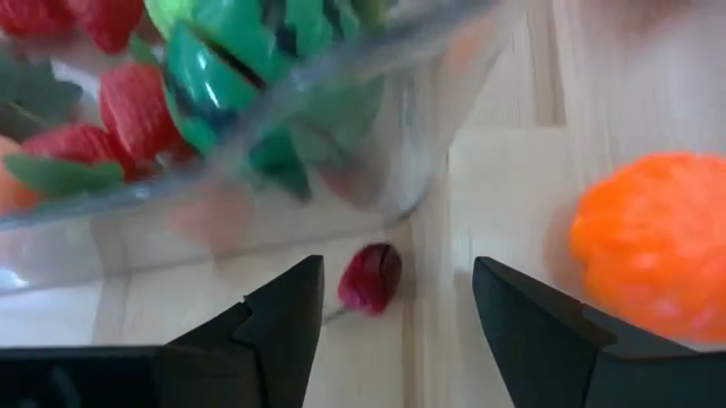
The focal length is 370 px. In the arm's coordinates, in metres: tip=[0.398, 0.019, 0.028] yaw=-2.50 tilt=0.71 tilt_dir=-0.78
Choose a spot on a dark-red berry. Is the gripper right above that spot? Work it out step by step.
Dark-red berry: at (372, 278)
Where the gripper would land: (401, 278)
Offset right in the picture ≈ -0.009 m
Offset up in the picture ≈ 0.000 m
Picture right, in the arm's axes = (cos(yaw), sin(yaw)) = (cos(-2.50), sin(-2.50)) = (-0.801, -0.598)
Picture up, in the arm's axes = (-sin(yaw), cos(yaw)) = (0.598, -0.801)
Move = offset right × picture right + offset up × picture up = -0.009 × (-0.801, -0.598) + 0.000 × (0.598, -0.801) = (0.007, 0.005) m
Target = tip + move = (0.398, 0.019) + (0.007, 0.005) = (0.405, 0.024) m
Length of the move = √(0.007² + 0.005²) = 0.009 m
Lined up (within 0.02 m)? 0.009 < 0.02, so yes
